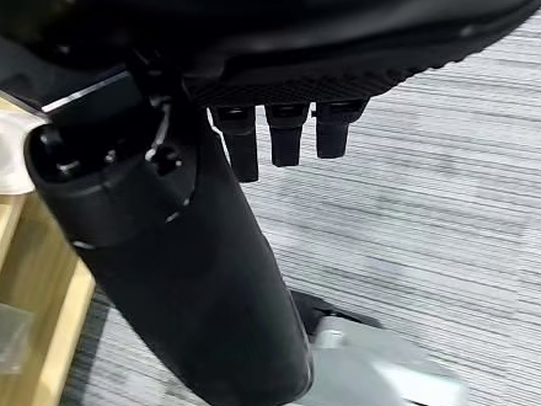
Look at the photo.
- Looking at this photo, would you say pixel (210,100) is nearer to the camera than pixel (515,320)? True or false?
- True.
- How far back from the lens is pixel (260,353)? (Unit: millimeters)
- 118mm.
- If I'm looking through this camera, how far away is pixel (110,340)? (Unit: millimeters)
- 637mm.
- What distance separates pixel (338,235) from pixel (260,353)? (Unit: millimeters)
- 514mm.
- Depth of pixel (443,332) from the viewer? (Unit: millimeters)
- 570mm.
